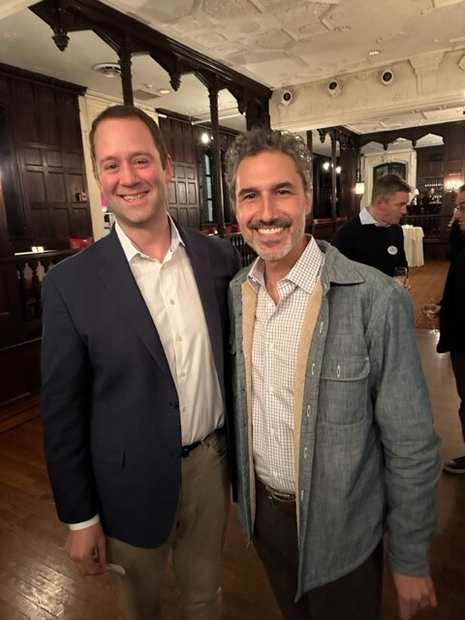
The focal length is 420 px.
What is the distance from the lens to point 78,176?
7598 mm

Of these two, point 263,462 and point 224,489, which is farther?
point 224,489

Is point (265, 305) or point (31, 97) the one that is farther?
point (31, 97)

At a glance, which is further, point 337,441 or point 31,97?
point 31,97

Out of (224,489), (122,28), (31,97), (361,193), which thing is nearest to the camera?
(224,489)

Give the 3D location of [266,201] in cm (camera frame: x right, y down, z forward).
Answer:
(9, -29, 114)

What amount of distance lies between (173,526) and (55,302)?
773 millimetres

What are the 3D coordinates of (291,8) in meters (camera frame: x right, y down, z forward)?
(0.64, -3.27, 4.59)

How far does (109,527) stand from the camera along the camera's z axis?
1317mm

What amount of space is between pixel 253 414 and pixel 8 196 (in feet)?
22.6

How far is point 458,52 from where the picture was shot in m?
6.25

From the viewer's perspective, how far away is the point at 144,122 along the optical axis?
1312 mm

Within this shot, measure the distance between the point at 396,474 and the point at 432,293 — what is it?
8098 millimetres

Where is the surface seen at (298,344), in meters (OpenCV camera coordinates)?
(0.17, 0.09, 1.09)

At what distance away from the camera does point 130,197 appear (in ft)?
4.16

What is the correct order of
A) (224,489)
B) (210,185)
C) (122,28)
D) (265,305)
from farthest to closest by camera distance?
(210,185), (122,28), (224,489), (265,305)

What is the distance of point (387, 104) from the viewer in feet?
22.8

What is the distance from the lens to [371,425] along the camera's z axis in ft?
3.56

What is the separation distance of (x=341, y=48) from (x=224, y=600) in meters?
6.53

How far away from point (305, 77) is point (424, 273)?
589 cm

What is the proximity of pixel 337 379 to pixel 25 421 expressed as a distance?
11.7ft

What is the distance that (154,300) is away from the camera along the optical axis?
129 centimetres

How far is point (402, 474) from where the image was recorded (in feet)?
3.43
